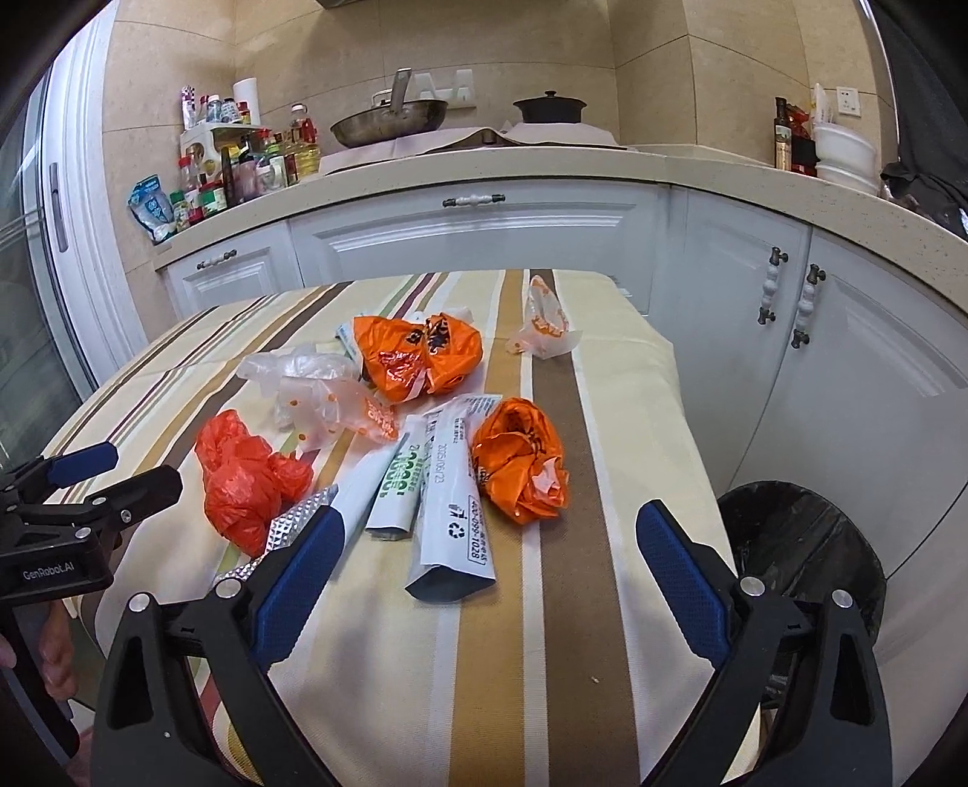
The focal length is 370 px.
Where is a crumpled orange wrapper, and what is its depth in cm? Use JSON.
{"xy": [521, 473], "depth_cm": 14.7}
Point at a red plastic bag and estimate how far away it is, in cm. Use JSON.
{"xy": [248, 479], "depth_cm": 13.5}
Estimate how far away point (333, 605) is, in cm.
12.8
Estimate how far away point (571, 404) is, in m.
0.224
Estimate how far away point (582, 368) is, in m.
0.255
